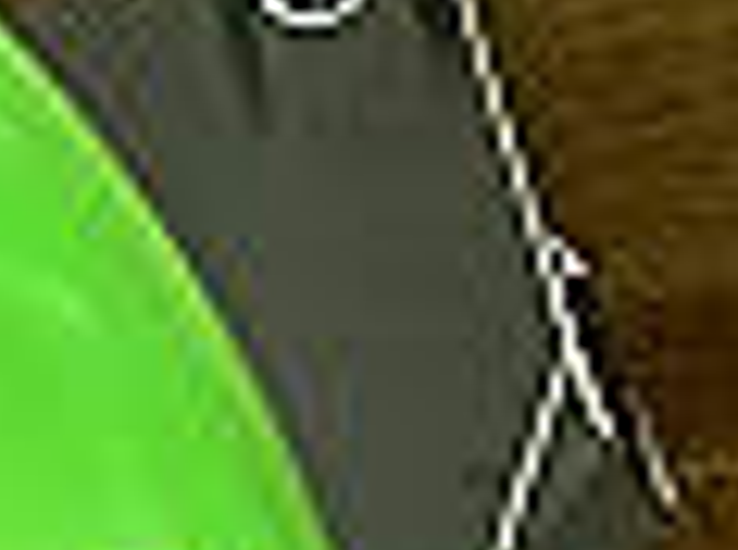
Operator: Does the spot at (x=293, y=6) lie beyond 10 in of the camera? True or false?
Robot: True.
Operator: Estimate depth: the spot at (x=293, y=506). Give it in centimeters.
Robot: About 12.6 cm.
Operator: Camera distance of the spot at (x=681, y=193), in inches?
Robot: About 29.7 in.
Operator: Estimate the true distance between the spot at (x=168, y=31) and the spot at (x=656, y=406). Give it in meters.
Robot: About 0.389 m.
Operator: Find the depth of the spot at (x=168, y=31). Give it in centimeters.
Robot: About 51.8 cm.
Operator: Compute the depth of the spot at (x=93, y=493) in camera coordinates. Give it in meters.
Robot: About 0.147 m.
